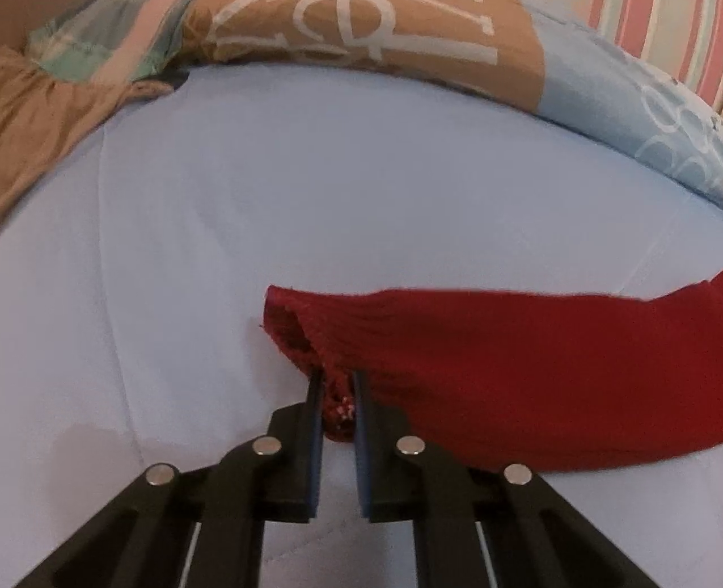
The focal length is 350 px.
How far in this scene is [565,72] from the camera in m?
0.357

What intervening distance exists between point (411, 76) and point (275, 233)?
1.293ft

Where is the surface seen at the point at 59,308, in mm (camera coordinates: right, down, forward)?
(-185, 10, 155)

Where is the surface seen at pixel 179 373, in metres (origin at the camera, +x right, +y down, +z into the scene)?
(-0.085, 0.038, 0.145)

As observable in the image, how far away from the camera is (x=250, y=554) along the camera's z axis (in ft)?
0.149

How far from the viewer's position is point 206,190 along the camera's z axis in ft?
0.772

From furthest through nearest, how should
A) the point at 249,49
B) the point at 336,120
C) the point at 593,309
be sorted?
the point at 249,49, the point at 336,120, the point at 593,309

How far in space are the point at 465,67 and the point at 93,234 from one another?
478 mm

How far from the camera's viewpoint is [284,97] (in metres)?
0.365

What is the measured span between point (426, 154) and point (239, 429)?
0.270m

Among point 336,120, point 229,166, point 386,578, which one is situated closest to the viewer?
point 386,578

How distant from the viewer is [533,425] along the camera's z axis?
0.132 meters

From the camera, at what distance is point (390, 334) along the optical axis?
15.7 centimetres

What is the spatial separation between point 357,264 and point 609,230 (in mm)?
244

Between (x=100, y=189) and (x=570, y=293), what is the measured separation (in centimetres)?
38.0

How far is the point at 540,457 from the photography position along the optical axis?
0.411 feet

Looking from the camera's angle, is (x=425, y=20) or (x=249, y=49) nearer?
(x=425, y=20)

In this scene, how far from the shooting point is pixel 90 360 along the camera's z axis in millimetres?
139

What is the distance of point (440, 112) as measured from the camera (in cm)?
37.0

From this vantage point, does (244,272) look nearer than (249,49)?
Yes

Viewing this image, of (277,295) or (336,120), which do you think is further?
(336,120)

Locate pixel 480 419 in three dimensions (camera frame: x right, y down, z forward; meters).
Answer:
(0.050, 0.052, 0.133)

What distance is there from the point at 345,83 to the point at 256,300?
1.220ft
